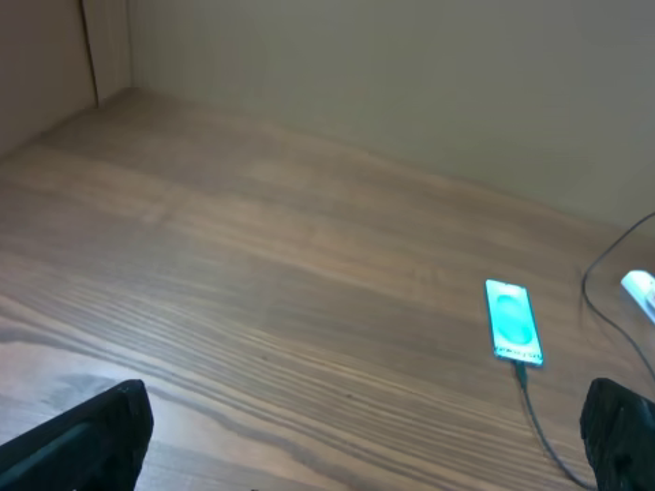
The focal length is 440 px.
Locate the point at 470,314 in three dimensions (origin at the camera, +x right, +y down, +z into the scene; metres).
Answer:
(0.204, 0.098, 0.614)

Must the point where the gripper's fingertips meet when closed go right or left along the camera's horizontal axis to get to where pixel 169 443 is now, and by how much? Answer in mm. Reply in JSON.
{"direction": "left", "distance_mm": 154}

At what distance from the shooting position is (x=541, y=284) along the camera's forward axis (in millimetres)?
690

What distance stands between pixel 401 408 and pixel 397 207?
387 mm

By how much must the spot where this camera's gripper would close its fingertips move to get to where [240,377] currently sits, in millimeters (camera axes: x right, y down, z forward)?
(-101, 109, 395)

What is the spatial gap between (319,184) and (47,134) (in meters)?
0.451

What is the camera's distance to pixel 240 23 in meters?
0.817

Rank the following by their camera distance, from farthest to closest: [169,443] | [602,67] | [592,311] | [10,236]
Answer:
[602,67] > [592,311] > [10,236] > [169,443]

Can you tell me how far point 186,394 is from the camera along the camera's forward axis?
1.526ft

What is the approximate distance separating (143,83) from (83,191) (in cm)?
37.1

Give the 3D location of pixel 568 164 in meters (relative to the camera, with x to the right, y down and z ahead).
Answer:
(0.474, -0.160, 0.826)

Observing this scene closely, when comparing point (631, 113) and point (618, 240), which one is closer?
point (631, 113)

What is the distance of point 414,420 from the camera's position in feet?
1.571

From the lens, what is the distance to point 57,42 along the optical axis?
0.732 metres

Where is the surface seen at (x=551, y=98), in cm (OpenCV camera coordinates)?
(40.4, -26.5, 75.9)

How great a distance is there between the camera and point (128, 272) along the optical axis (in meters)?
0.574

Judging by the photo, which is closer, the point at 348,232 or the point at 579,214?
the point at 348,232

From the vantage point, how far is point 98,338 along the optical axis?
499 millimetres

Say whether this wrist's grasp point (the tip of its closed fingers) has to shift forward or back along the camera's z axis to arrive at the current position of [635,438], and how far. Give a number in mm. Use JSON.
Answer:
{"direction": "back", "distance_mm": 22}

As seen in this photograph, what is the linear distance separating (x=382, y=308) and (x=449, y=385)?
13.3 centimetres

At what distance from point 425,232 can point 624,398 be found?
2.213ft

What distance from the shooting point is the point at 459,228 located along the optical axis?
2.515ft

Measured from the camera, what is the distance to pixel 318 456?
436mm

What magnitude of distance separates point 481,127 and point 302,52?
364 millimetres

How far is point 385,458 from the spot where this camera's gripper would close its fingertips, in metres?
0.396

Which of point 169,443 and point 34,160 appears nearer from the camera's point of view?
point 169,443

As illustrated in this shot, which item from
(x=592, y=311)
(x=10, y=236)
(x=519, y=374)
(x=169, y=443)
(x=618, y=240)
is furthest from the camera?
(x=618, y=240)
